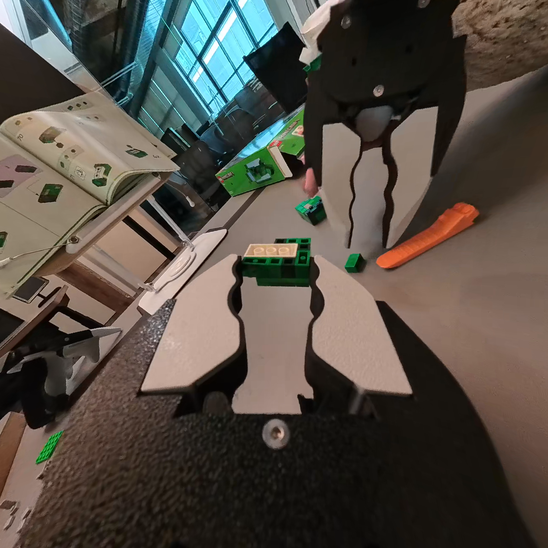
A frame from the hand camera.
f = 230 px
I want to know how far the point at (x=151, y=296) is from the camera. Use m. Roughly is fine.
0.49 m

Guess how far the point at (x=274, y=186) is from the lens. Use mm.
512 mm

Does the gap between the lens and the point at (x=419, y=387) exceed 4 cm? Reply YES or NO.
YES

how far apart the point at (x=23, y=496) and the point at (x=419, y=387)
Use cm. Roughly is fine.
46 cm

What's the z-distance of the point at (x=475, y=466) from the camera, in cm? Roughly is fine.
5 cm

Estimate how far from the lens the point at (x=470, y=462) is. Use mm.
49 mm

